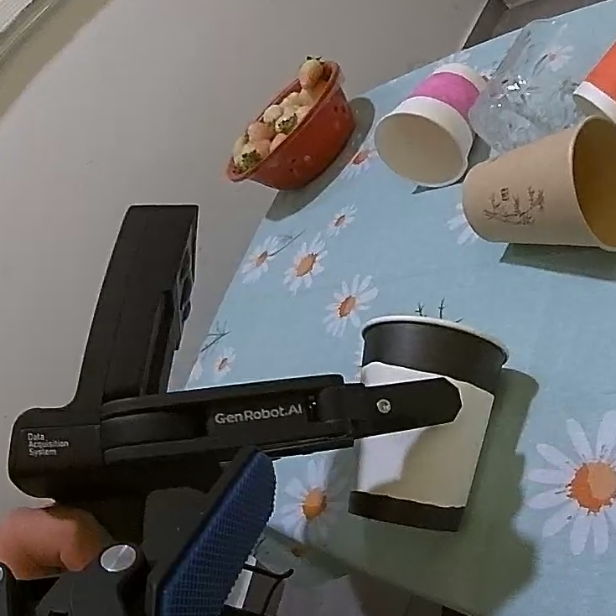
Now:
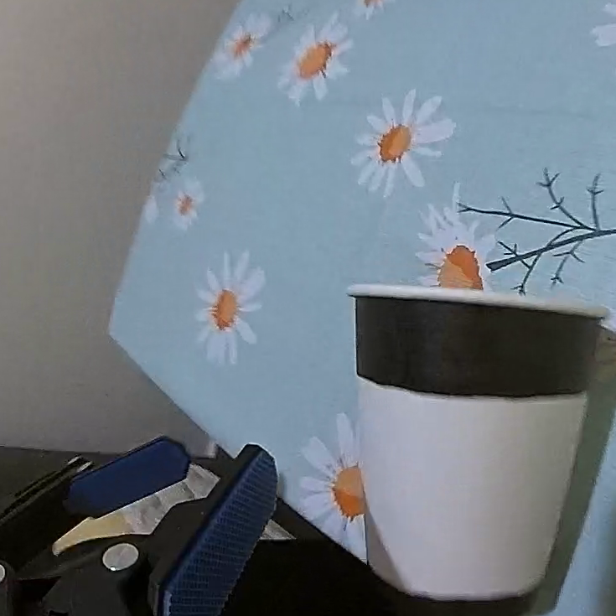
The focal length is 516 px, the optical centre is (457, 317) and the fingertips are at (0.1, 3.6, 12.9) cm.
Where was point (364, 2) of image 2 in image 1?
[334, 225]
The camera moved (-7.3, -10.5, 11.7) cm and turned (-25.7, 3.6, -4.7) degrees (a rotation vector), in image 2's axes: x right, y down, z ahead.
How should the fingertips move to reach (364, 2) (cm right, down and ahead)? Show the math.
Match in image 1: (334, 225)
Lens distortion: too large to triangulate
Depth: about 26.5 cm
Right of the camera: about -5.6 cm
Down from the camera: about -18.9 cm
From the fingertips = (right, down, depth) - fingertips = (-5.6, -18.9, 26.5) - (0.1, 3.6, 12.9) = (-5.7, -22.5, 13.6) cm
Is that point where the fingertips would close? no
